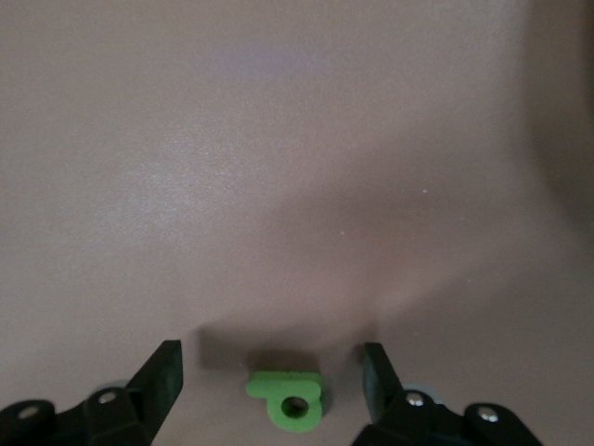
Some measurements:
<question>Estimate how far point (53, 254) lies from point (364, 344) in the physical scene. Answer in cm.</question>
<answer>14.8 centimetres</answer>
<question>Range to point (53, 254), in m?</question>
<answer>0.167 metres</answer>
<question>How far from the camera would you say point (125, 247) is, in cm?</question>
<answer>16.2 centimetres</answer>
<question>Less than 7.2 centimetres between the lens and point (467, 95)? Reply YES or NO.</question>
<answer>NO</answer>
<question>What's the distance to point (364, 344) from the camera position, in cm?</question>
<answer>15.1 centimetres</answer>
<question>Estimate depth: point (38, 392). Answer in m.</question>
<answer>0.175 metres</answer>
